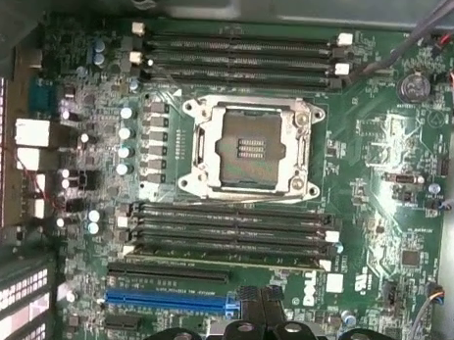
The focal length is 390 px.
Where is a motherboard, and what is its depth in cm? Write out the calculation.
Pixel: (227, 166)
Endpoints: (54, 192), (440, 203)
Span in the image = √((440 − 54)² + (203 − 192)²) = 386 px
Actual span ≈ 28.2 cm
Depth = focal length × actual span ÷ span in the image = 390 × 28.2 ÷ 386 = 28.5 cm
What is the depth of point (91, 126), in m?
0.288
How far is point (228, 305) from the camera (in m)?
0.276
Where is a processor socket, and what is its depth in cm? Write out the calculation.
Pixel: (251, 140)
Endpoints: (193, 146), (308, 152)
Span in the image = √((308 − 193)² + (152 − 146)²) = 115 px
Actual span ≈ 8.3 cm
Depth = focal length × actual span ÷ span in the image = 390 × 8.3 ÷ 115 = 28.1 cm
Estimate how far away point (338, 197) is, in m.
0.282
